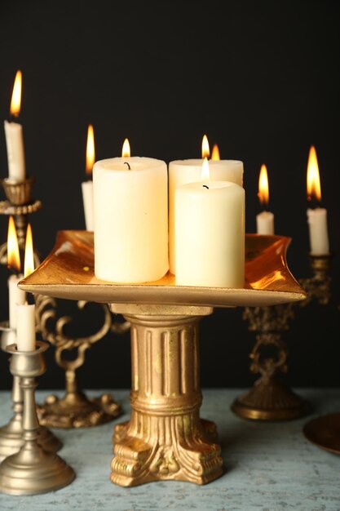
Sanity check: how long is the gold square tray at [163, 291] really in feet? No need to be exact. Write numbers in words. one foot
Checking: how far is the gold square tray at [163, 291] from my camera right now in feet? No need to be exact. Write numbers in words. five feet
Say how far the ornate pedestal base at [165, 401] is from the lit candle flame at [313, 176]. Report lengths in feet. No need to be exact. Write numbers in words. one foot
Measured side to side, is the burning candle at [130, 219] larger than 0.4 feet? no
